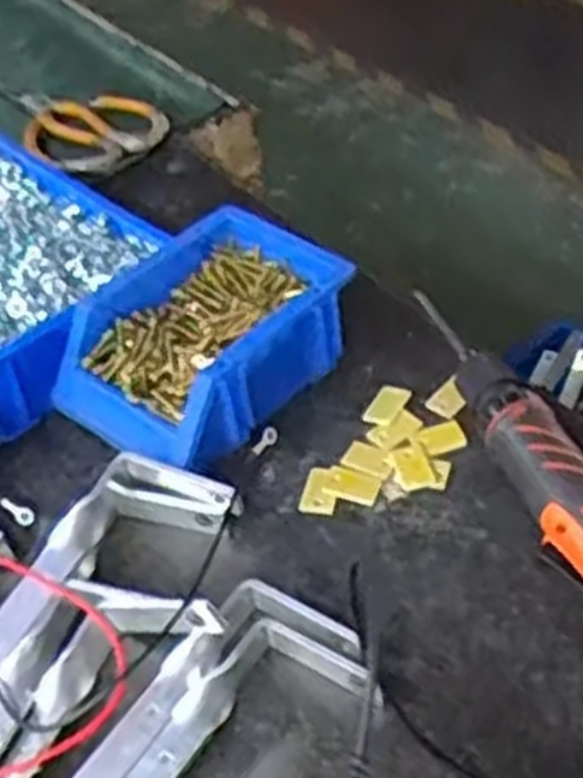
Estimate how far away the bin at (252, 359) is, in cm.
61.6
